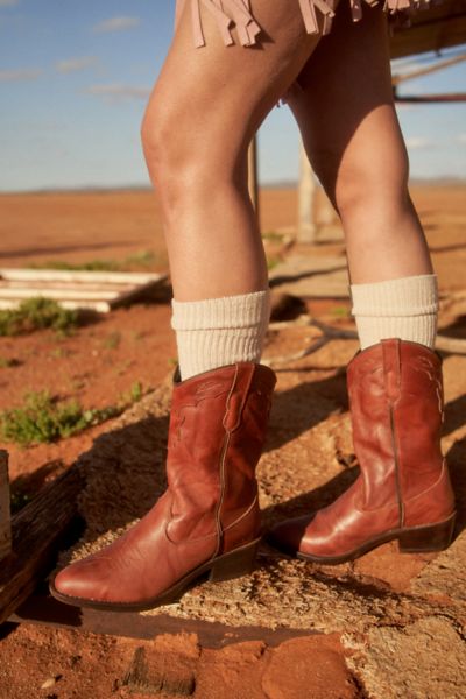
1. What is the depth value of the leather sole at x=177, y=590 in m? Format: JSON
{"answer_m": 1.28}
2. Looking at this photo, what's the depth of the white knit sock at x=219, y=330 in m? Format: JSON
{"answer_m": 1.23}
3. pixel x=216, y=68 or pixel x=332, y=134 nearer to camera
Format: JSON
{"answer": "pixel x=216, y=68"}
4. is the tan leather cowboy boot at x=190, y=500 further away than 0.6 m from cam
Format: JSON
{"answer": true}
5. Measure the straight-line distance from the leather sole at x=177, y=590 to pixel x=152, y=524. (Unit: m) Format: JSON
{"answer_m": 0.09}
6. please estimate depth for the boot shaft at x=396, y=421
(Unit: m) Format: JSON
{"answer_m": 1.33}
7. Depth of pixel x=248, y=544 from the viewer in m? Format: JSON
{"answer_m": 1.30}
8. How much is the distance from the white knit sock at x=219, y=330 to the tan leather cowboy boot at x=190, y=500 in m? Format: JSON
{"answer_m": 0.22}
